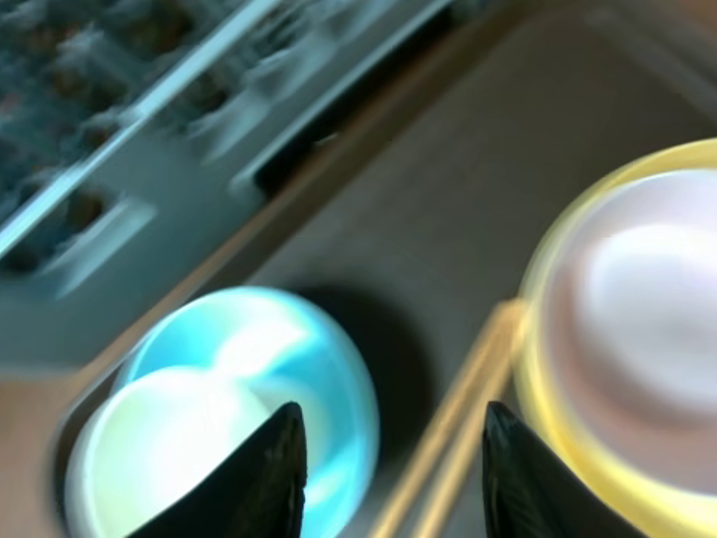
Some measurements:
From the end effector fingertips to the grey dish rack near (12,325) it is 0.206m.
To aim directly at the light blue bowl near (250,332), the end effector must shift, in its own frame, down.
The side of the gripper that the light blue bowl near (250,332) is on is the left.
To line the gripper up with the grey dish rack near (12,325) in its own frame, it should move 0.168m left and 0.043m down.
